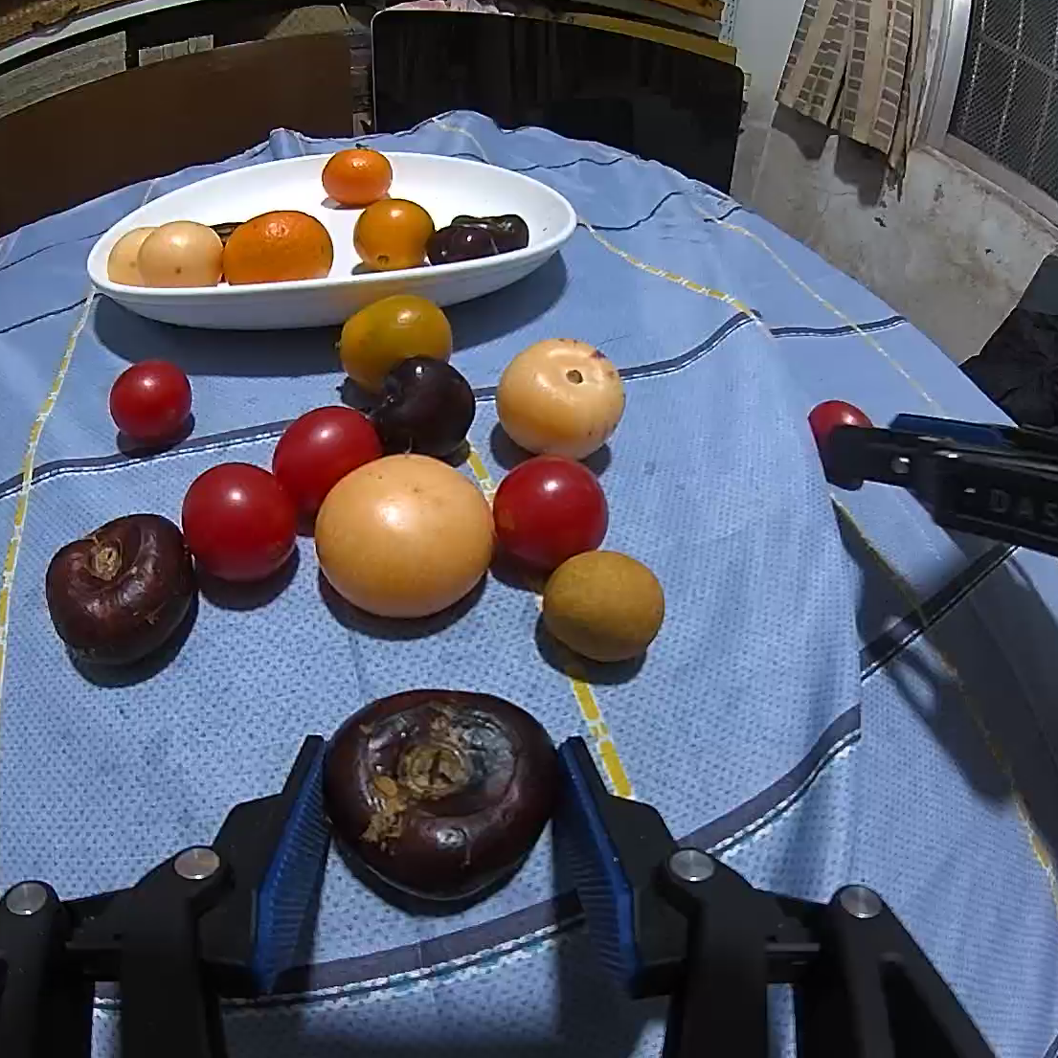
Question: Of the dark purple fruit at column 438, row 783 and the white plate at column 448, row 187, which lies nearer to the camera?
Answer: dark purple fruit

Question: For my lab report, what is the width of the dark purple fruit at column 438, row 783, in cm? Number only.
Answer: 4.3

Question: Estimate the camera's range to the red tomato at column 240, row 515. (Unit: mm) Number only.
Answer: 134

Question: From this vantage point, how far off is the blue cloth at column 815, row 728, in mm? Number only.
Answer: 130

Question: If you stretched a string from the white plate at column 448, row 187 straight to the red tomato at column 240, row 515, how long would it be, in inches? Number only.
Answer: 12.5

